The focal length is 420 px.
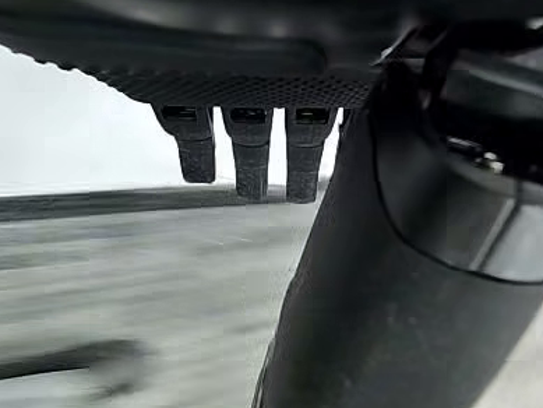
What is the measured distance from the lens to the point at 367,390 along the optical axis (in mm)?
79

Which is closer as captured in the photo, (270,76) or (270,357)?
(270,76)

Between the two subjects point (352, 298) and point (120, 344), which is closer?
point (352, 298)

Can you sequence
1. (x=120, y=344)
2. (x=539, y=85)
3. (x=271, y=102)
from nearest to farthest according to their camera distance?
(x=539, y=85) → (x=271, y=102) → (x=120, y=344)

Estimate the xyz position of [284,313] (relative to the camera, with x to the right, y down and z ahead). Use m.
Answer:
(0.003, 0.024, 0.096)

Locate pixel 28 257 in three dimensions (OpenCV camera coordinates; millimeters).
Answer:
(-288, 63, 521)

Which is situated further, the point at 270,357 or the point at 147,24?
the point at 270,357

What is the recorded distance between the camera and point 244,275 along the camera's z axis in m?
0.622

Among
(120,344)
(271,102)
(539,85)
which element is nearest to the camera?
(539,85)

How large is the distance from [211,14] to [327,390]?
69 millimetres

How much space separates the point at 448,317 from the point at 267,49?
5.0 centimetres

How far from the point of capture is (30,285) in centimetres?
51.8

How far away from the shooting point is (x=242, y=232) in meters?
0.626

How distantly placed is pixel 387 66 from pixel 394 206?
22mm

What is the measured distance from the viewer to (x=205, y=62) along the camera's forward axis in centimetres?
6.5

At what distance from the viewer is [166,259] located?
58.4cm

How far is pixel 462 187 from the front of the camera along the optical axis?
0.183 feet

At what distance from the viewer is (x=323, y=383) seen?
0.274ft

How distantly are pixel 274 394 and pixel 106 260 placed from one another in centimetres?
50.3

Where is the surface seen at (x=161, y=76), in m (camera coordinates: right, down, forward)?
(-0.021, -0.024, 0.078)

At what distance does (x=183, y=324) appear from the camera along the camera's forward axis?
583 mm

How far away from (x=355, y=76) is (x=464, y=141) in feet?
0.066
